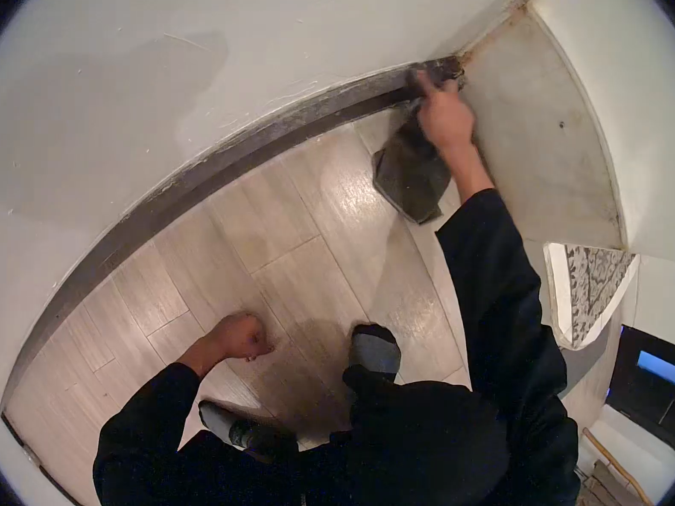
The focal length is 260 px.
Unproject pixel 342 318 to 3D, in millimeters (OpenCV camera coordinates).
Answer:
(10, 126, 494)

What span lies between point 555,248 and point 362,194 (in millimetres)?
453

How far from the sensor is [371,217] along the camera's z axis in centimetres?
48.0

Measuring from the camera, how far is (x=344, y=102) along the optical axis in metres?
0.37

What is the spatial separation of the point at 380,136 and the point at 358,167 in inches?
3.02

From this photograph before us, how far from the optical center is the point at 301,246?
1.536 ft

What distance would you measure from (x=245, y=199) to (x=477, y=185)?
0.38 m

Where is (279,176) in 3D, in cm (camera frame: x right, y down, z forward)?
(-10.3, -13.5, 44.4)

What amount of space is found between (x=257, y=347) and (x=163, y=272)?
237 millimetres

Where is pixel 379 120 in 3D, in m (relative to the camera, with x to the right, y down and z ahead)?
(0.080, -0.252, 0.452)

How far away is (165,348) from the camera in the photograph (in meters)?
0.45

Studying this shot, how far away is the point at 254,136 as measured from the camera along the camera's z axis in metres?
0.36

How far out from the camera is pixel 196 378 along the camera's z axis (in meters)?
0.30

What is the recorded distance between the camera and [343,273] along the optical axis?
485mm

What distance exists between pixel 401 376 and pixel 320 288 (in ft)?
0.89

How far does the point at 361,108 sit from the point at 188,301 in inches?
19.74

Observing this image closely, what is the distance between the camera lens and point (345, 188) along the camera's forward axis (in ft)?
1.53

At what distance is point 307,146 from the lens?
1.453 feet
